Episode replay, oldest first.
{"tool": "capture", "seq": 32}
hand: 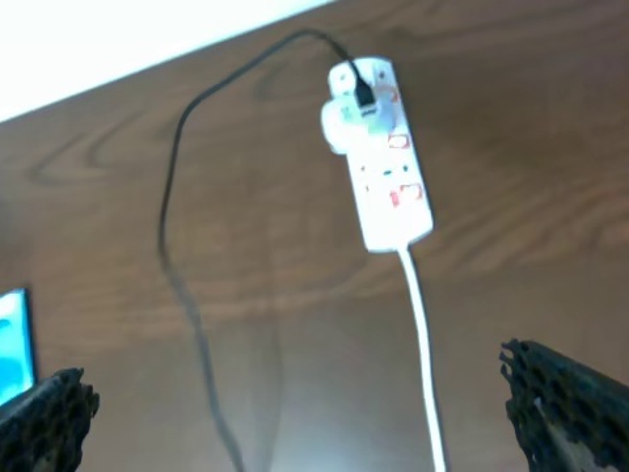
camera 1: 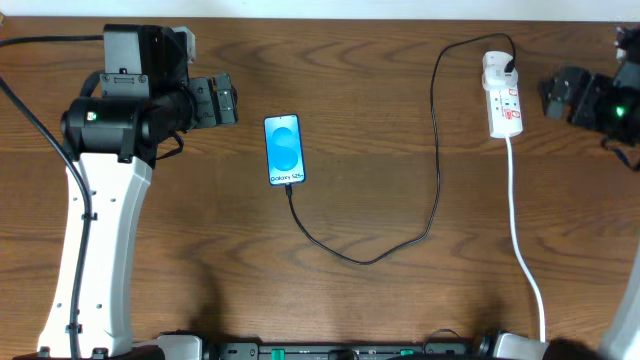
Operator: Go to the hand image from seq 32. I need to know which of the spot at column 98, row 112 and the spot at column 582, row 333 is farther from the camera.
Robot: Comparing the spot at column 582, row 333 and the spot at column 98, row 112, the more distant object is the spot at column 98, row 112.
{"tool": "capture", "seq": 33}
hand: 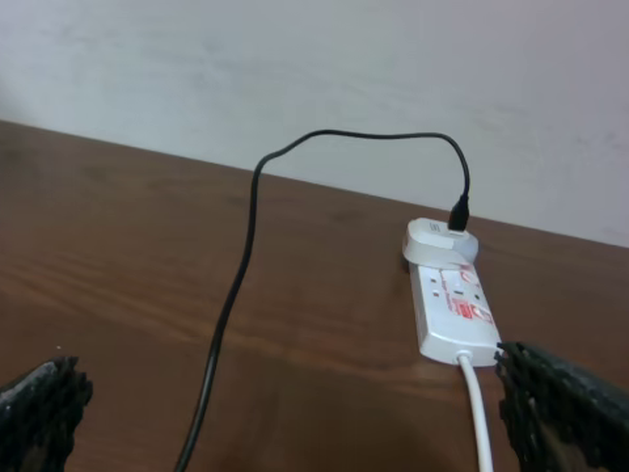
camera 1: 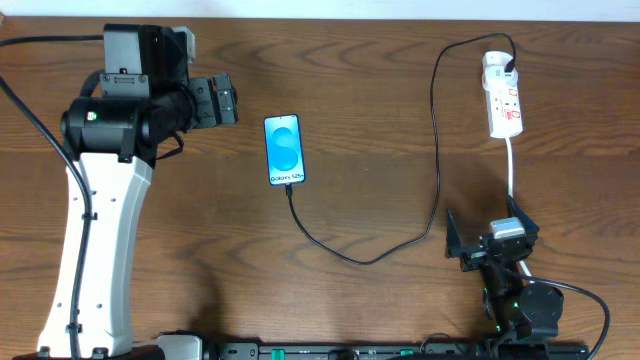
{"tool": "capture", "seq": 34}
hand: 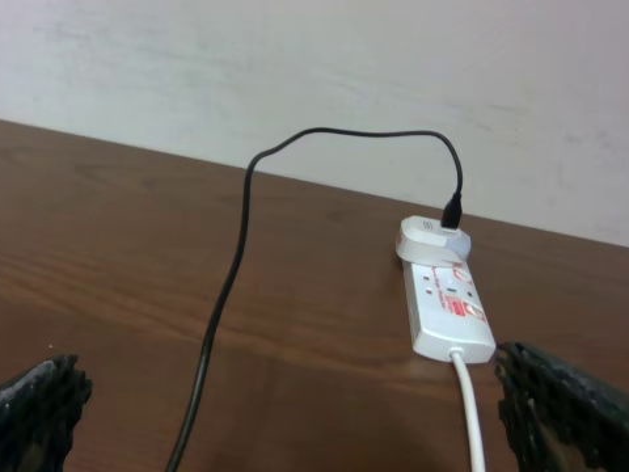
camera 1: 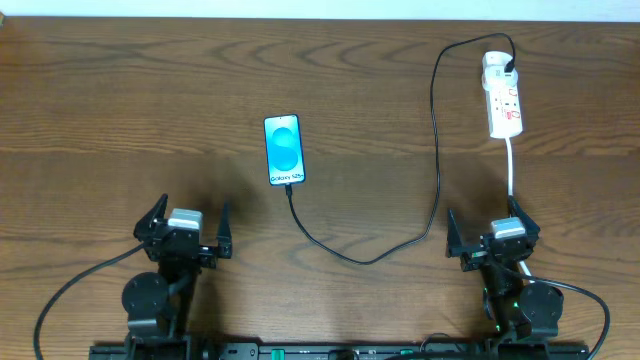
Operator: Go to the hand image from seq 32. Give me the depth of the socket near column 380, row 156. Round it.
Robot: The camera sees the socket near column 380, row 156 at a depth of 43cm.
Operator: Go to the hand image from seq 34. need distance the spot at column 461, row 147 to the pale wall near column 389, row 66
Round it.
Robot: The straight-line distance between the spot at column 461, row 147 and the pale wall near column 389, row 66 is 15cm.
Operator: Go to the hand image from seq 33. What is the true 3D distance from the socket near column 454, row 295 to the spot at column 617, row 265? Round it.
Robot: The 3D distance between the socket near column 454, row 295 and the spot at column 617, row 265 comes to 30cm.
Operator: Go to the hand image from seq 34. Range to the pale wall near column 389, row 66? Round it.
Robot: The distance from the camera to the pale wall near column 389, row 66 is 55cm.
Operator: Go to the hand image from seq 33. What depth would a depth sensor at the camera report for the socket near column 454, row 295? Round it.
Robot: The socket near column 454, row 295 is at a depth of 39cm.
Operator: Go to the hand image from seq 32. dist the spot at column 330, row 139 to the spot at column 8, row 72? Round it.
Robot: The spot at column 330, row 139 and the spot at column 8, row 72 are 43cm apart.
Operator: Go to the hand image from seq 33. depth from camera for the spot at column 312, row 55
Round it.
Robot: The spot at column 312, row 55 sits 55cm from the camera.
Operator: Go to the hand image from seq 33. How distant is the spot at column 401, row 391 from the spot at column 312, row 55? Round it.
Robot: From the spot at column 312, row 55 to the spot at column 401, row 391 it is 42cm.
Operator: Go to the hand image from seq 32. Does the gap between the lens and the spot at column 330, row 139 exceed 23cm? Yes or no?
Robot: yes
